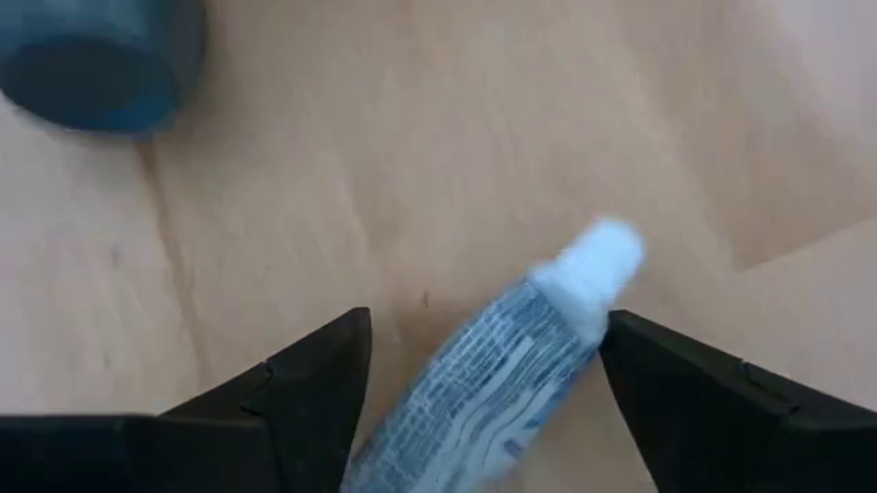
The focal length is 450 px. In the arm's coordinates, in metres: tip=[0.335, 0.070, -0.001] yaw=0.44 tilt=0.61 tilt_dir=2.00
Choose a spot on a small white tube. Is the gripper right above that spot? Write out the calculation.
Small white tube: pixel (507, 363)
Going straight down, the gripper lands at: (483, 327)
Offset right in the picture: about 0.004 m
Offset up in the picture: about -0.008 m
Picture right, in the arm's axes = (cos(yaw), sin(yaw)) = (cos(0.44), sin(0.44)) = (0.905, 0.426)
Picture up, in the arm's axes = (-sin(yaw), cos(yaw)) = (-0.426, 0.905)
Move = offset right * picture right + offset up * picture up = 0.004 * (0.905, 0.426) + (-0.008) * (-0.426, 0.905) = (0.007, -0.006) m
Target = tip + move = (0.335, 0.070) + (0.007, -0.006) = (0.342, 0.064) m
Length of the move = sqrt(0.007^2 + (-0.006)^2) = 0.009 m
Lined up (within 0.02 m)? 0.009 < 0.02, so yes
